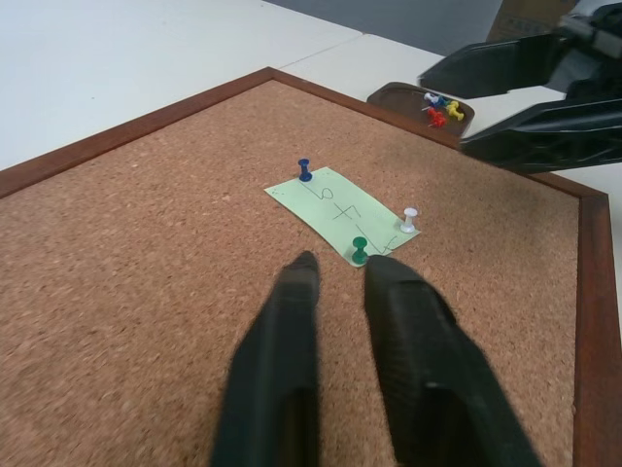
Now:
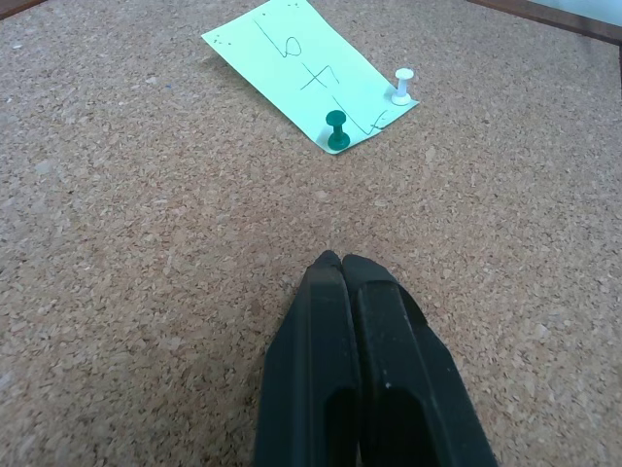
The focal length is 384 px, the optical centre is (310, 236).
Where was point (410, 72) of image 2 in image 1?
[415, 211]
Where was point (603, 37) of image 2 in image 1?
[566, 190]
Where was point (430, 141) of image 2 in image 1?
[427, 263]
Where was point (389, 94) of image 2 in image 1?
[398, 225]
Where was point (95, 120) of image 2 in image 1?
[187, 224]
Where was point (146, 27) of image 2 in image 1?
[223, 156]
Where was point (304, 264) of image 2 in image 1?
[331, 346]
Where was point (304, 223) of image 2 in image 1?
[332, 316]
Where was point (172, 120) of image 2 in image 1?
[240, 230]
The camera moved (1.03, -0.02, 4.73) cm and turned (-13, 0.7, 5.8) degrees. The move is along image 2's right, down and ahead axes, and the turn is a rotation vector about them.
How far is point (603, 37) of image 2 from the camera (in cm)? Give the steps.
In image 1: (566, 190)
Lens distortion: small
Corrected for the turn = (566, 190) rotated by (13, -0.7, -5.8) degrees = (564, 71)
Shift in x = 564 - 603 = -39 px
Pixels from centre = 564 - 310 = 254 px
Depth = (focal length * move right - pixels from centre * move ahead) / shift = (384 * 1.03 - 254 * 4.73) / (-39) = (395.52 - 1201.42) / (-39) = -805.9 / (-39) = 20.7 cm
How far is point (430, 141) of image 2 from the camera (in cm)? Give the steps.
In image 1: (427, 263)
Lens distortion: small
Corrected for the turn = (427, 263) rotated by (13, -0.7, -5.8) degrees = (421, 164)
Shift in y = 164 - 141 = 23 px
Pixels from centre = 164 - 236 = -72 px
Depth = (focal length * move down - pixels from centre * move ahead) / shift = (384 * (-0.02) - (-72) * 4.73) / 23 = (-7.68 - (-340.56)) / 23 = 332.88 / 23 = 14.5 cm
